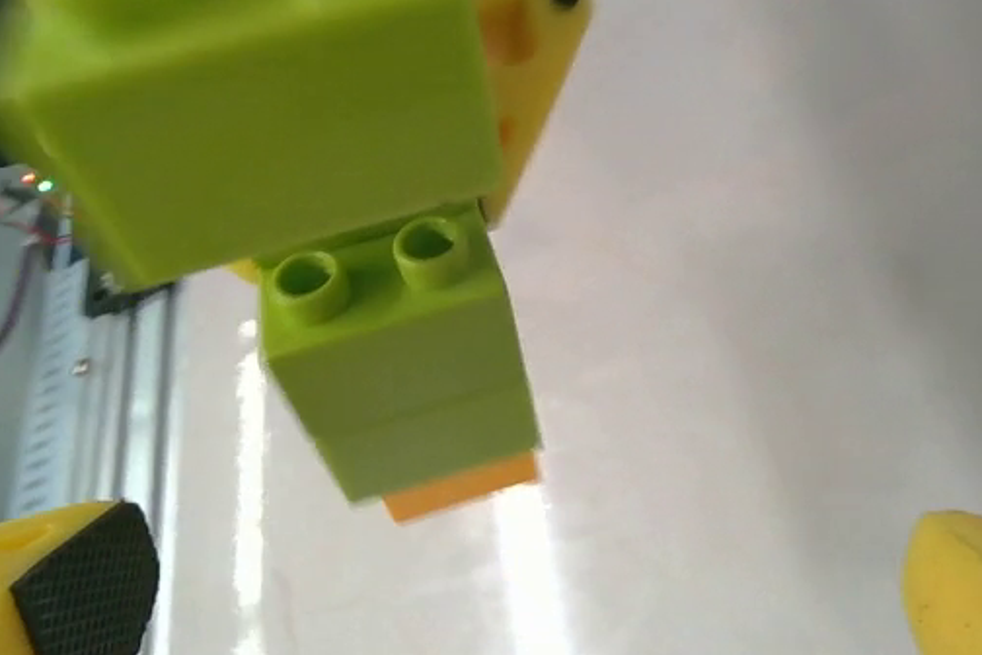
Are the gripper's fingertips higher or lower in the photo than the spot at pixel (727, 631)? In the photo, the gripper's fingertips appear higher than the spot at pixel (727, 631).
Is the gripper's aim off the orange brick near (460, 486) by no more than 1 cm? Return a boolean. False
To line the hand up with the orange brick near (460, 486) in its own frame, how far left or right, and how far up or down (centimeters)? Move 1.1 cm left and 2.0 cm down.
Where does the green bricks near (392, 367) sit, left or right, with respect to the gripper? Should be left.
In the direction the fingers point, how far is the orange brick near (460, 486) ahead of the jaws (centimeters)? 3.2 cm forward.
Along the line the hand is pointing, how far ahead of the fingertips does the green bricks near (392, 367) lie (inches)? 0.6 in more.
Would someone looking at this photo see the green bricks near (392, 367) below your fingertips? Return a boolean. False.
